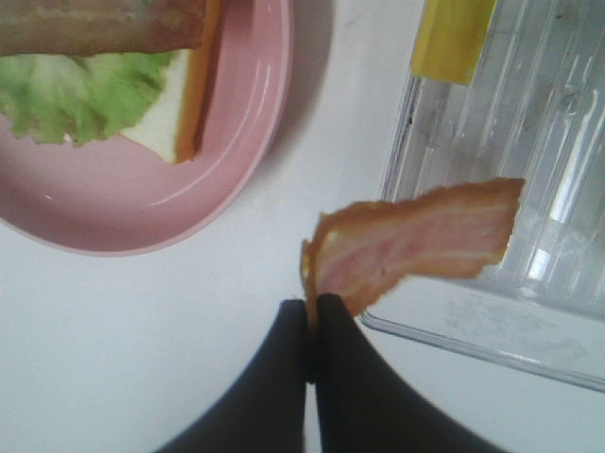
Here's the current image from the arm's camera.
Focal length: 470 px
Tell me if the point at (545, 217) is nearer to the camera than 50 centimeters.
Yes.
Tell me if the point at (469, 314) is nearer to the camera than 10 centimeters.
No.
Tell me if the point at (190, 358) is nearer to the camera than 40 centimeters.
Yes.
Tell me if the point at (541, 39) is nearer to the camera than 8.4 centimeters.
No.
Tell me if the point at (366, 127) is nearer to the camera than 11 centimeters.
No.
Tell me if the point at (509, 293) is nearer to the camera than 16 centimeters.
No.
